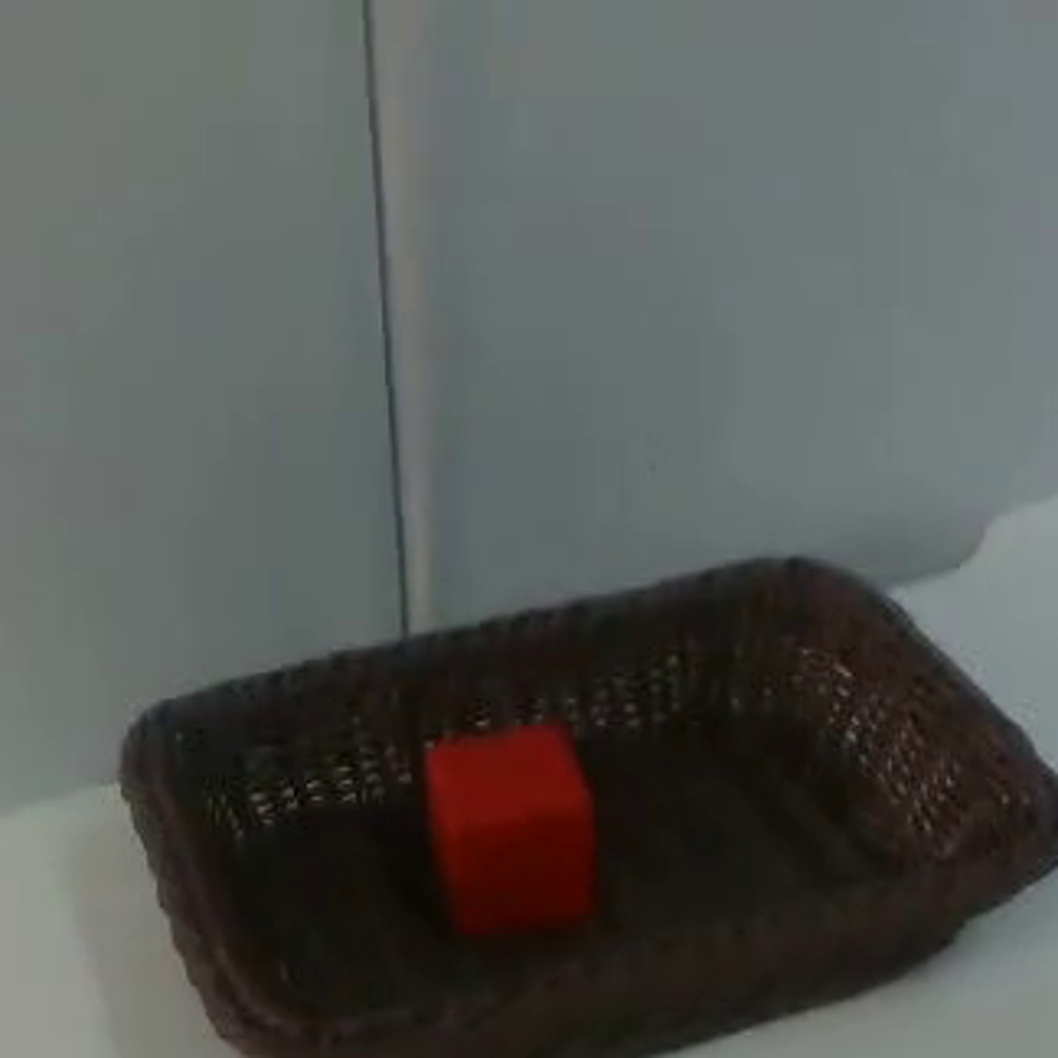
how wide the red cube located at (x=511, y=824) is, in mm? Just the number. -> 55
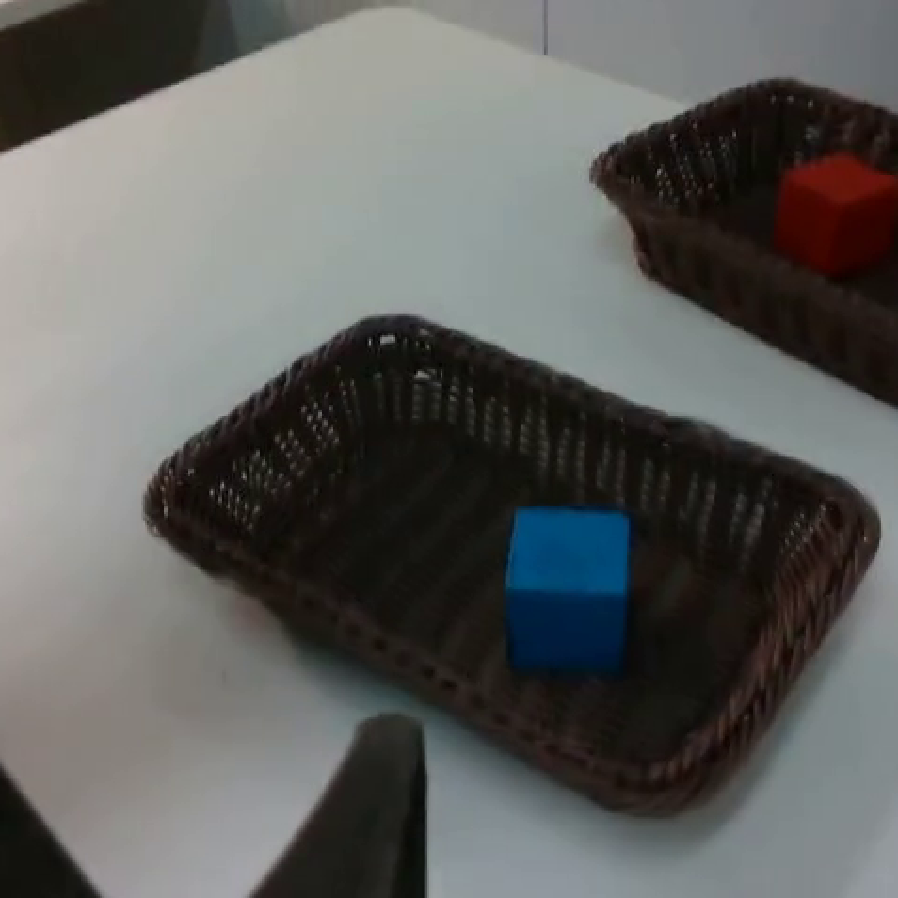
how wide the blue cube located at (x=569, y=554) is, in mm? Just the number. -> 48
